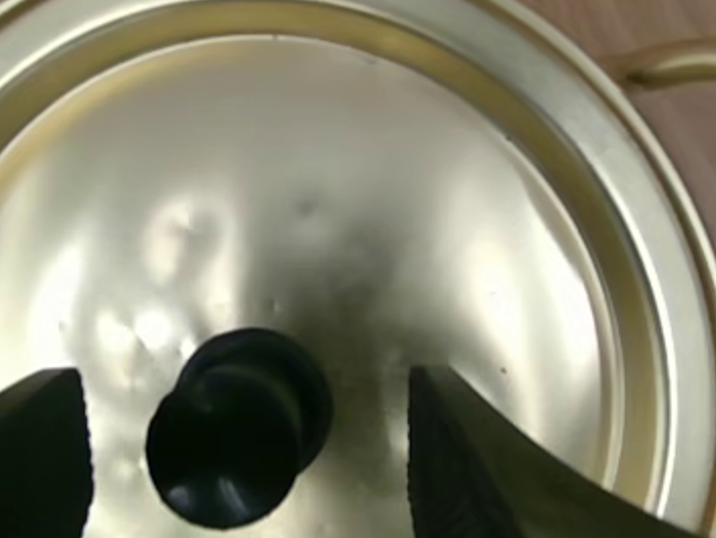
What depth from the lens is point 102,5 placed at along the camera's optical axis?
14.3 cm

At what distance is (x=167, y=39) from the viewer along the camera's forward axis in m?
0.15

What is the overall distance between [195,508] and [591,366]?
0.08 metres

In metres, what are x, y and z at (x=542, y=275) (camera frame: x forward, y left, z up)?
(0.147, -0.034, -0.001)

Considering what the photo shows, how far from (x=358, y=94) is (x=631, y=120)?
4.9 cm

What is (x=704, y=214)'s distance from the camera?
20.6cm

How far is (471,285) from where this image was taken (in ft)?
0.48

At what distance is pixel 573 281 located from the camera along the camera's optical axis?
0.15m

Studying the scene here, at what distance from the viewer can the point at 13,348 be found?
0.510ft

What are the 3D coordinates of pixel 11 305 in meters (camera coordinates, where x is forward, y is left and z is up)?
(0.155, 0.069, -0.007)

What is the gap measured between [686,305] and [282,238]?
0.07 metres

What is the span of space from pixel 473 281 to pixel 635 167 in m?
0.04

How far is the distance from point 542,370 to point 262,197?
0.06 meters

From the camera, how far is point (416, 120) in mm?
145

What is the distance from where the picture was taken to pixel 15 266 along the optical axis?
6.06 inches

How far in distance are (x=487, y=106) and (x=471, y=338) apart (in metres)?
0.04

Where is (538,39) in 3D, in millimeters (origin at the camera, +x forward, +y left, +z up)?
(136, -32, 40)

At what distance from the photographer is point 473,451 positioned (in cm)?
8.8
